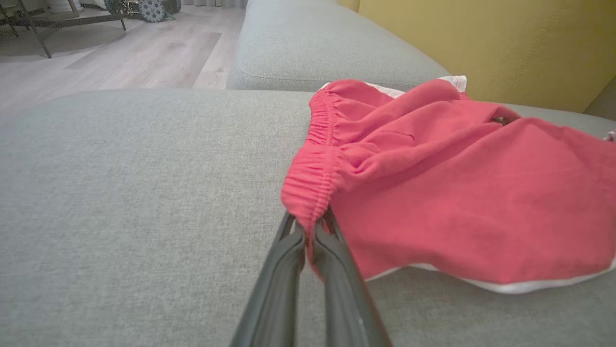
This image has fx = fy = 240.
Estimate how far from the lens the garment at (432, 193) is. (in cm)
Approximately 14.8 centimetres.
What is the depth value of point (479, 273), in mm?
Approximately 122 millimetres.
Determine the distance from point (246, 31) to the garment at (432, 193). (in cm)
Approximately 75.4 centimetres.
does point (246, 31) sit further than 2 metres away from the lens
No.
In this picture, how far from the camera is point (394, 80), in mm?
Approximately 506 millimetres.
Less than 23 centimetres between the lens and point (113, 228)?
Yes.
